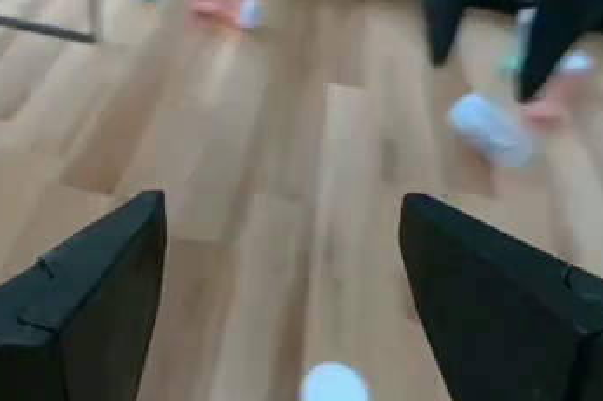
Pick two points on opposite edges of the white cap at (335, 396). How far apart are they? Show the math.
Physical span ≈ 2.7 cm
Edge pixels: (301, 396), (367, 396)
Apparent span = 367 - 301 = 66 px
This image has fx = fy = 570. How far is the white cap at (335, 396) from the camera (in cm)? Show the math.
Distance from the camera = focal length * physical span / apparent span = 570 * 2.7 / 66 = 23.3 cm
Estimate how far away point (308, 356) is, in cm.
29.8
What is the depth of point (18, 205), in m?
0.345
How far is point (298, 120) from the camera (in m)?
0.443
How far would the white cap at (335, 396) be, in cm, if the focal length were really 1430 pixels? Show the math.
Distance from the camera = focal length * physical span / apparent span = 1430 * 2.7 / 66 = 58.5 cm
